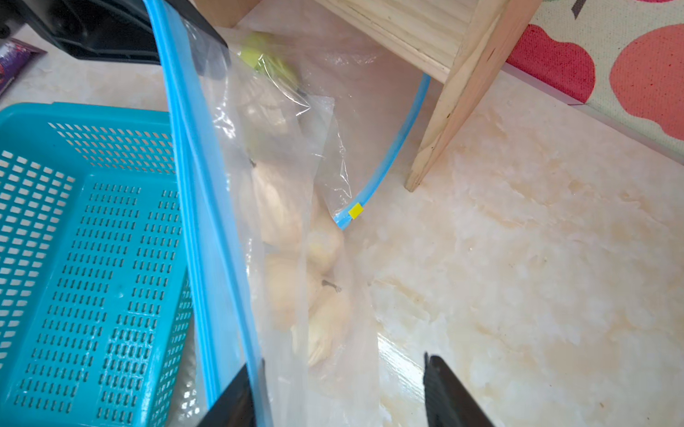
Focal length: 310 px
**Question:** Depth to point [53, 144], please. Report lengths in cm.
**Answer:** 37.9 cm from the camera.

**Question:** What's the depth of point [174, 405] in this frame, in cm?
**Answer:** Around 35.4 cm.

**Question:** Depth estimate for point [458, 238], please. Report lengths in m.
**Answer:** 0.399 m.

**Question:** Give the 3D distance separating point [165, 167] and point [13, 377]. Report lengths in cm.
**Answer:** 28.3 cm

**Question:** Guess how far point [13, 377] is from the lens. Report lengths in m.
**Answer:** I'd estimate 0.366 m.

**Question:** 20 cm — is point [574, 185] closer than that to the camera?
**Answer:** No.

